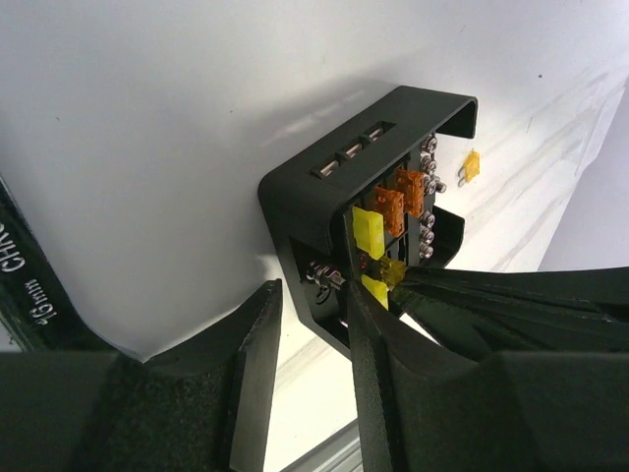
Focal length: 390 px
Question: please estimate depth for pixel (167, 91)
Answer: approximately 9.7 centimetres

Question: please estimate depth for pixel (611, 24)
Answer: approximately 34.9 centimetres

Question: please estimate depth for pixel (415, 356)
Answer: approximately 7.6 centimetres

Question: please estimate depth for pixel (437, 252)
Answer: approximately 19.8 centimetres

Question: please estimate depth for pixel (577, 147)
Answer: approximately 44.9 centimetres

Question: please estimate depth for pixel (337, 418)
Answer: approximately 26.4 centimetres

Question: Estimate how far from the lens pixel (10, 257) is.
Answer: approximately 8.1 centimetres

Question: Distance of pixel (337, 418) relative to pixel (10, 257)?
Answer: approximately 23.4 centimetres

